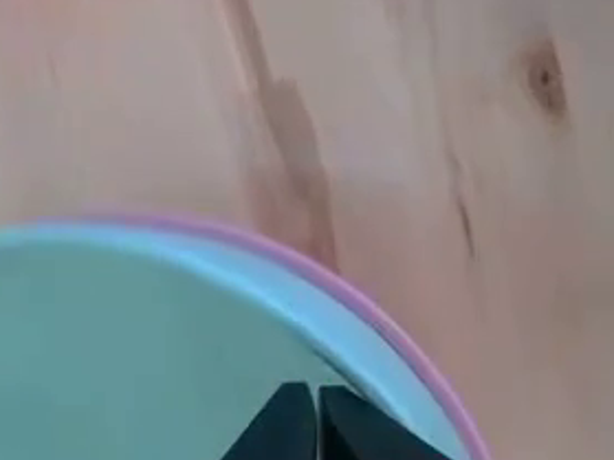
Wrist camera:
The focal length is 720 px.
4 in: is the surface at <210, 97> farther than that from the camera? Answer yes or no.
Yes
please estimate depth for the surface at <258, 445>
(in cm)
~8.1 cm
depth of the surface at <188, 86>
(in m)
~0.205 m
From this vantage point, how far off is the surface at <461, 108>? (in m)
~0.192 m
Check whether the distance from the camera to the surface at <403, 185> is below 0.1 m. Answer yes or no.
No
